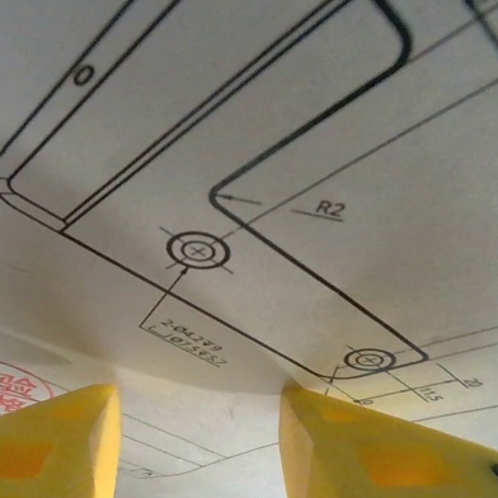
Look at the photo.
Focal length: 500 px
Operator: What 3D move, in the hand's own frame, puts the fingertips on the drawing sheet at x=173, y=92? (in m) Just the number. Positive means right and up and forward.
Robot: -0.003, 0.063, -0.024
